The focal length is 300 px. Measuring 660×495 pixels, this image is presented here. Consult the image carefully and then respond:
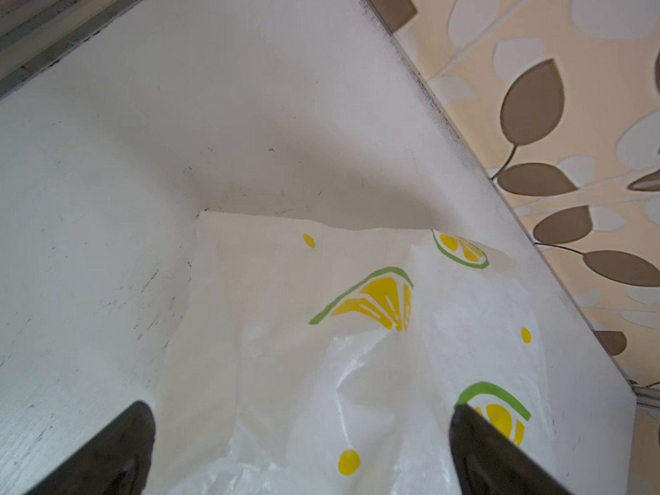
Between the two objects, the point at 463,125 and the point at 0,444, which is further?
the point at 463,125

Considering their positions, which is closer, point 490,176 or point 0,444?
point 0,444

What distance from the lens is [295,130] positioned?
1.037 ft

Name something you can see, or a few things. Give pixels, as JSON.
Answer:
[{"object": "bag", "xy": [338, 356]}]

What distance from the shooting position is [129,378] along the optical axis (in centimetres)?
21.1

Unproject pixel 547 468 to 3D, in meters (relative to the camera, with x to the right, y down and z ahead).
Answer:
(0.145, 0.140, 0.212)

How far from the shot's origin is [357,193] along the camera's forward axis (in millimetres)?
354

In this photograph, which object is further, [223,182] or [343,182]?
[343,182]

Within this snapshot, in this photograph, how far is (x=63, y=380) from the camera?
189 millimetres

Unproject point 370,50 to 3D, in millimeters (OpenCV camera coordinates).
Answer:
(51, -237, 392)

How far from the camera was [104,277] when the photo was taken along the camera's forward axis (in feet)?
0.684

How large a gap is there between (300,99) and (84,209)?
0.750 ft

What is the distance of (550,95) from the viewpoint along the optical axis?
0.413m

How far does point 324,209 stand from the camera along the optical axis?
0.325m

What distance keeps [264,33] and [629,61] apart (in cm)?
39.7

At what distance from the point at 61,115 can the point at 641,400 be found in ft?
3.806

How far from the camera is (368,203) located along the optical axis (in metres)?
0.361

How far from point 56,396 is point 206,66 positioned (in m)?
0.278
